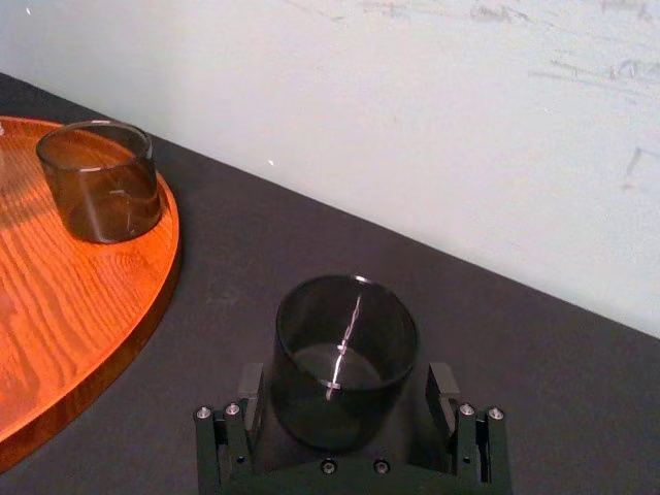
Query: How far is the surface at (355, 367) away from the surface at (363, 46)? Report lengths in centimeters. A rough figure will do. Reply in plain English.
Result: The real-world distance between the surface at (355, 367) and the surface at (363, 46) is approximately 22 cm.
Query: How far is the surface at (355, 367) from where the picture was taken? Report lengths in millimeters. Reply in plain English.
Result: The depth of the surface at (355, 367) is 234 mm.
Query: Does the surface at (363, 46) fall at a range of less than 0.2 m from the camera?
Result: no
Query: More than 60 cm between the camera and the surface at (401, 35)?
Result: no
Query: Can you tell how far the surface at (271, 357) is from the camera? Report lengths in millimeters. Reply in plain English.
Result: The camera sees the surface at (271, 357) at a depth of 235 mm.
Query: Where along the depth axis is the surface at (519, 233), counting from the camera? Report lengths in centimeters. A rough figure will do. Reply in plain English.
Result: The distance from the camera to the surface at (519, 233) is 31 cm.
